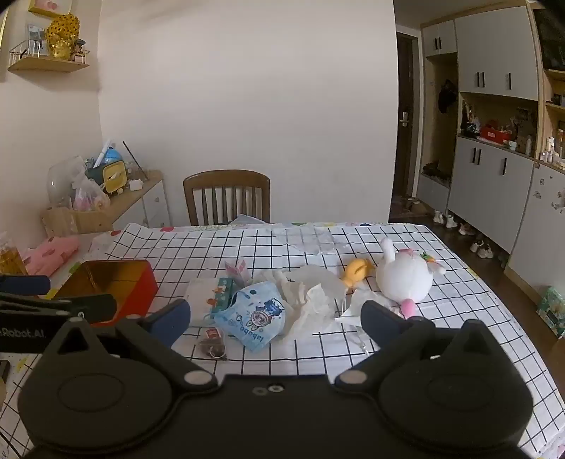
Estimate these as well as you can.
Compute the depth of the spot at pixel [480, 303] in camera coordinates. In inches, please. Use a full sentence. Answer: Along the camera's viewing axis, the spot at pixel [480, 303] is 15.8 in out.
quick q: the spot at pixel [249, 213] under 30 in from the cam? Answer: no
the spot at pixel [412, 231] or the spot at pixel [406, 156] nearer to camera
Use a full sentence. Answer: Between the spot at pixel [412, 231] and the spot at pixel [406, 156], the lens is nearest to the spot at pixel [412, 231].
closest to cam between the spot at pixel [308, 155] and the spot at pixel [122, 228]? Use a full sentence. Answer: For the spot at pixel [308, 155] versus the spot at pixel [122, 228], closer to the camera is the spot at pixel [122, 228].
